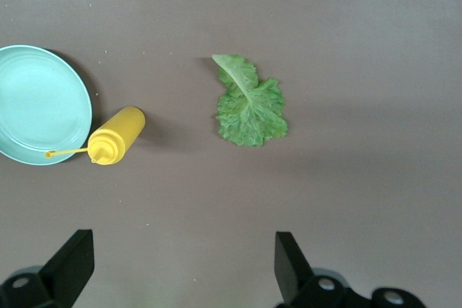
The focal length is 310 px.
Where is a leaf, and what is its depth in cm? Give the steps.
Location: (250, 119)
Endpoints: (248, 61), (253, 145)
Apparent span = √((253 - 248)² + (145 - 61)²) = 84 px
Real span ≈ 13.8 cm
Distance from the camera = focal length × real span / apparent span = 310 × 13.8 / 84 = 50.9 cm
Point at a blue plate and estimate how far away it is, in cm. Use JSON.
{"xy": [30, 100], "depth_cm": 51.5}
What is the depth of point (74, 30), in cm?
48.6
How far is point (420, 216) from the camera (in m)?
0.56
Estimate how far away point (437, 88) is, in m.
0.50
